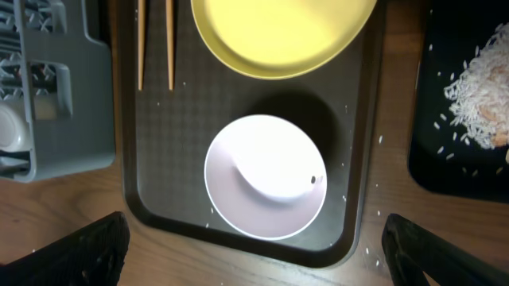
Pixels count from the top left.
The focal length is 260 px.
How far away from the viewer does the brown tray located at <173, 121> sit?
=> 0.323 meters
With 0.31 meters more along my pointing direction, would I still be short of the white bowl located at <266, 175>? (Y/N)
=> N
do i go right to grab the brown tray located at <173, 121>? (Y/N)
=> N
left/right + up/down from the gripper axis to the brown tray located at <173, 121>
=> 0.100 meters left, then 0.040 meters down
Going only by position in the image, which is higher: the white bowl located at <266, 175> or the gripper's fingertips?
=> The white bowl located at <266, 175>
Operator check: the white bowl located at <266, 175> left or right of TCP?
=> Right
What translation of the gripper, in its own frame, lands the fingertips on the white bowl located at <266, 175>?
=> 0.014 meters right, then 0.082 meters down, then 0.175 meters forward
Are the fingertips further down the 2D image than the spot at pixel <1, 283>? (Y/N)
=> N
